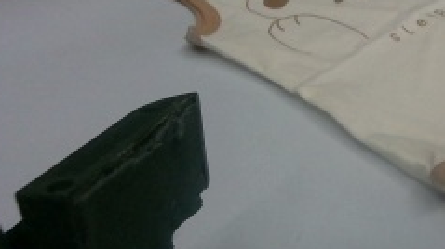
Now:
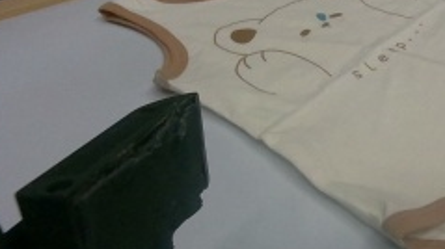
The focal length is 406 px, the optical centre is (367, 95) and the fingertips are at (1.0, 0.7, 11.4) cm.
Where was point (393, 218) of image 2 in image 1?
[443, 166]
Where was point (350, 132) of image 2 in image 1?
[391, 89]
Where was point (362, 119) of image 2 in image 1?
[402, 78]
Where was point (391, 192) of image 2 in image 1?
[438, 144]
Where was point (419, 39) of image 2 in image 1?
out of view
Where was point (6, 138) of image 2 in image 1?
[38, 91]
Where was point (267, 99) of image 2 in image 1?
[302, 57]
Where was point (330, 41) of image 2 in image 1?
[365, 8]
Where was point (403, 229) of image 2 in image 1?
out of view
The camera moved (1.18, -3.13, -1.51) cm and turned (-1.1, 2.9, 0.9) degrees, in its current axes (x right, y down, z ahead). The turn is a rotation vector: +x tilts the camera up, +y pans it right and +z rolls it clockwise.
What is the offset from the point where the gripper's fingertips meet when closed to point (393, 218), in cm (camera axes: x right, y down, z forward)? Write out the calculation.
Same point in image 1: (443, 166)
Lens distortion: small
With the camera's turn undone = (443, 166) rotated by (1.1, -2.9, -0.9) degrees = (423, 156)
Parallax in y = 156 - 218 = -62 px
Pixels from centre = 156 - 95 = 61 px
Depth = (focal length * move down - pixels from centre * move ahead) / parallax = (406 * (-3.13) - 61 * (-1.51)) / (-62) = (-1270.78 - (-92.11)) / (-62) = -1178.67 / (-62) = 19.0 cm
Right of the camera = (x - centre x) * depth / focal length = (393 - 367) * 19.0 / 406 = 1.2 cm
Down from the camera = (y - centre y) * depth / focal length = (218 - 95) * 19.0 / 406 = 5.8 cm
From the fingertips = (right, down, depth) - fingertips = (1.2, 5.8, 19.0) - (1.0, 0.7, 11.4) = (0.2, 5.1, 7.6) cm
If I closed now, would that point be between the fingertips? no
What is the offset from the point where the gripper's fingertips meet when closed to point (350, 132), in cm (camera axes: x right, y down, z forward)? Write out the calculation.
Same point in image 1: (391, 89)
Lens distortion: small
With the camera's turn undone = (391, 89) rotated by (1.1, -2.9, -0.9) degrees = (370, 81)
Parallax in y = 81 - 132 = -51 px
Pixels from centre = 81 - 95 = -14 px
Depth = (focal length * move down - pixels from centre * move ahead) / parallax = (406 * (-3.13) - (-14) * (-1.51)) / (-51) = (-1270.78 - 21.14) / (-51) = -1291.92 / (-51) = 25.3 cm
Right of the camera = (x - centre x) * depth / focal length = (350 - 367) * 25.3 / 406 = -1.1 cm
Down from the camera = (y - centre y) * depth / focal length = (132 - 95) * 25.3 / 406 = 2.3 cm
From the fingertips = (right, down, depth) - fingertips = (-1.1, 2.3, 25.3) - (1.0, 0.7, 11.4) = (-2.1, 1.6, 13.9) cm
If I closed now, would that point be between the fingertips? no
